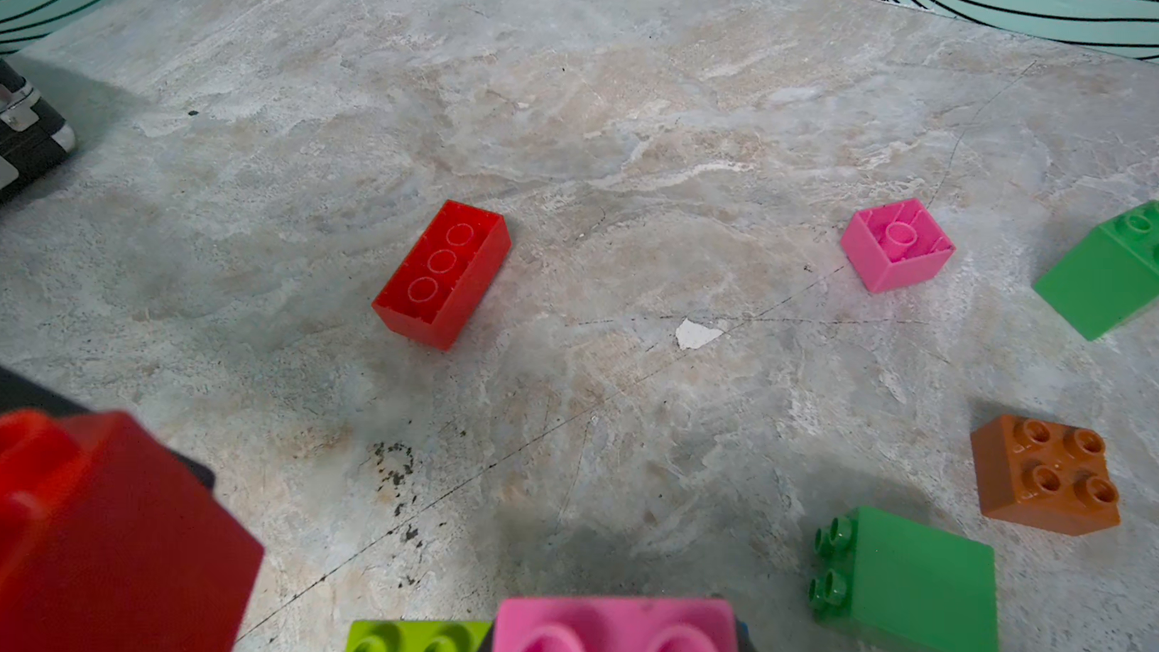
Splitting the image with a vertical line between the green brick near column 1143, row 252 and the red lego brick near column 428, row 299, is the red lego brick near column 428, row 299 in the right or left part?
Left
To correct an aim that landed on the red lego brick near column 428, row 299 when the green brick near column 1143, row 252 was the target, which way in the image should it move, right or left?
Right
